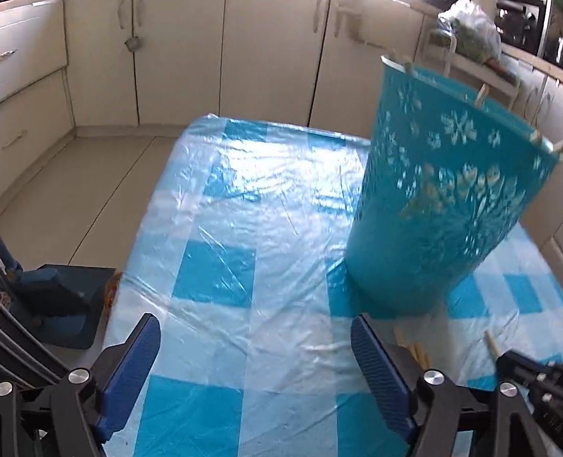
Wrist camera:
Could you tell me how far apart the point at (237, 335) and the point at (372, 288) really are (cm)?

10.4

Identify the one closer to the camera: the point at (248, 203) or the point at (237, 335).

point at (237, 335)

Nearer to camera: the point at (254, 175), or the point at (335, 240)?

point at (335, 240)

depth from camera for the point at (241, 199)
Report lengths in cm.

27.2

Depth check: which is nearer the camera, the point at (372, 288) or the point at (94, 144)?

point at (372, 288)

